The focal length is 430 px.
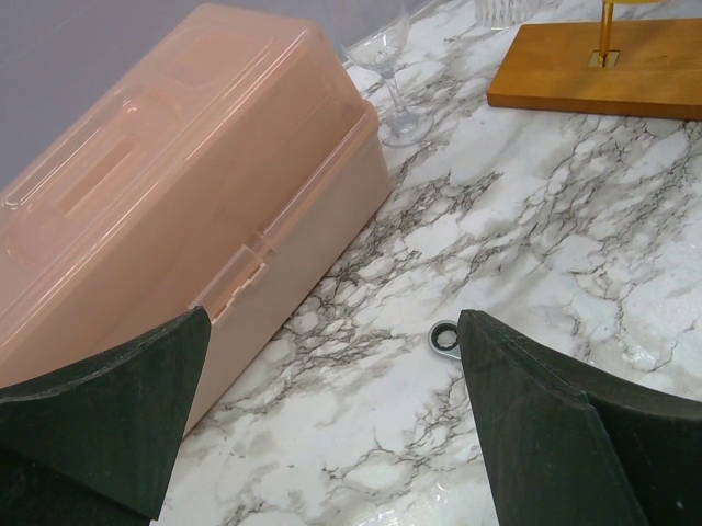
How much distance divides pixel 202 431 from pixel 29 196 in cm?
26.9

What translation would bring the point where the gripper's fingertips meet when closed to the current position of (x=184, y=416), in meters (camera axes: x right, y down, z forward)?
(-0.045, 0.026, -0.020)

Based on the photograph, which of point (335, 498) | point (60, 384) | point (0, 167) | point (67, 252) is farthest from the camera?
point (0, 167)

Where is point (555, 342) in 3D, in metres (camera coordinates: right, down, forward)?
(0.166, 0.061, 0.352)

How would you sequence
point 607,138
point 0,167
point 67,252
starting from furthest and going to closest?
point 0,167 > point 607,138 > point 67,252

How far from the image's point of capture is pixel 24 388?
8.2 cm

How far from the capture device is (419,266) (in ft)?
1.428

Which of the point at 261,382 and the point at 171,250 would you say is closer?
the point at 171,250

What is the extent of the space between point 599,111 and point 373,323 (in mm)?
319

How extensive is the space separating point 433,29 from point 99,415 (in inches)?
26.53

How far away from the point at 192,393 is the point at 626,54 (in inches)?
20.61

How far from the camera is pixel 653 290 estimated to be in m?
0.343

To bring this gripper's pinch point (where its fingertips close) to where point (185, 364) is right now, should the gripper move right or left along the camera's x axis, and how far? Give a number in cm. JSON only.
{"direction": "left", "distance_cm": 4.4}

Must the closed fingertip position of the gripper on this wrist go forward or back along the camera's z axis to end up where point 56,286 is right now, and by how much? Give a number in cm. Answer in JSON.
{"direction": "forward", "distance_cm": 14.0}

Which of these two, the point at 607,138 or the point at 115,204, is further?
the point at 607,138

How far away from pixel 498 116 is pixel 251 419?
1.397 feet

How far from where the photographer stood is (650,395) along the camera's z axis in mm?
75

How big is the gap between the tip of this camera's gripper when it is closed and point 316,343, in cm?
29.5

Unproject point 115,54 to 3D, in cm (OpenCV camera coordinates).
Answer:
(-29.9, -26.9, 53.4)

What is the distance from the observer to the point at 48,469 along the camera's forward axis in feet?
0.233

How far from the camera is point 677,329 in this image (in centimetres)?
32.3

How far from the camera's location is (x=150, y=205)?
30.5 cm

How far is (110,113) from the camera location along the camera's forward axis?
14.97 inches

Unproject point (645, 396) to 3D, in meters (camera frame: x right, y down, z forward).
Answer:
(0.051, 0.022, 0.075)

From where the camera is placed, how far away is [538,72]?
47.4 centimetres

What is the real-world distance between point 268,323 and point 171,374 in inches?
12.37

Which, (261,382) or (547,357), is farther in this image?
(261,382)
